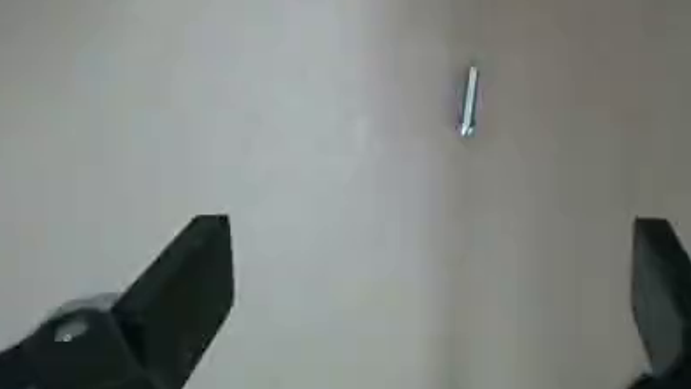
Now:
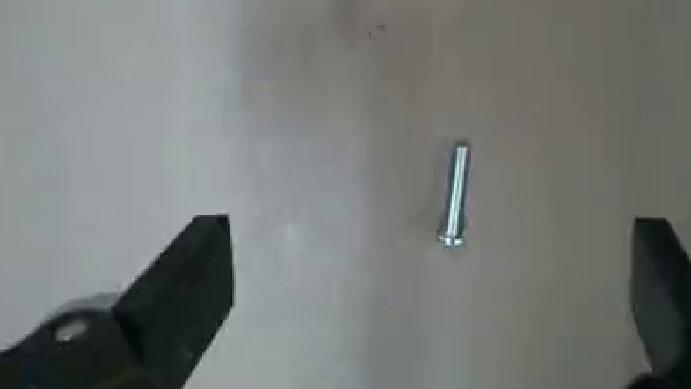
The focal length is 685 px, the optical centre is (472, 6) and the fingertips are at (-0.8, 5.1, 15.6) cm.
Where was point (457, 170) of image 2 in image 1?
[470, 83]
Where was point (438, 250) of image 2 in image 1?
[457, 141]
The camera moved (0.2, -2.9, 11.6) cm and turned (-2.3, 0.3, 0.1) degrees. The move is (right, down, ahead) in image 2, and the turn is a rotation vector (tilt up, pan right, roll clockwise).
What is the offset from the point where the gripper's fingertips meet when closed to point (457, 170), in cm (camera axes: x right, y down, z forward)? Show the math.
Same point in image 1: (470, 83)
Lens distortion: small
Without the rotation = (470, 83) rotated by (2.3, -0.3, -0.1) degrees = (467, 55)
Disparity in y = 55 - 170 = -115 px
Pixels from centre = 55 - 6 = 49 px
Depth = (focal length * move down - pixels from centre * move ahead) / disparity = (685 * (-2.9) - 49 * 11.6) / (-115) = (-1986.5 - 568.4) / (-115) = -2554.9 / (-115) = 22.2 cm
Right of the camera = (x - centre x) * depth / focal length = (457 - 472) * 22.2 / 685 = -0.5 cm
Down from the camera = (y - centre y) * depth / focal length = (170 - 6) * 22.2 / 685 = 5.3 cm
From the fingertips = (right, down, depth) - fingertips = (-0.5, 5.3, 22.2) - (-0.8, 5.1, 15.6) = (0.3, 0.2, 6.6) cm
Is that point where the fingertips would close? no
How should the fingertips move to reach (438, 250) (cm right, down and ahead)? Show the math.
Same point in image 1: (457, 141)
Lens distortion: small
Without the rotation = (457, 141) rotated by (2.3, -0.3, -0.1) degrees = (454, 113)
Disparity in y = 113 - 250 = -137 px
Pixels from centre = 113 - 6 = 107 px
Depth = (focal length * move down - pixels from centre * move ahead) / disparity = (685 * (-2.9) - 107 * 11.6) / (-137) = (-1986.5 - 1241.2) / (-137) = -3227.7 / (-137) = 23.6 cm
Right of the camera = (x - centre x) * depth / focal length = (438 - 472) * 23.6 / 685 = -1.2 cm
Down from the camera = (y - centre y) * depth / focal length = (250 - 6) * 23.6 / 685 = 8.4 cm
From the fingertips = (right, down, depth) - fingertips = (-1.2, 8.4, 23.6) - (-0.8, 5.1, 15.6) = (-0.4, 3.3, 8.0) cm
Is that point where the fingertips would close? no
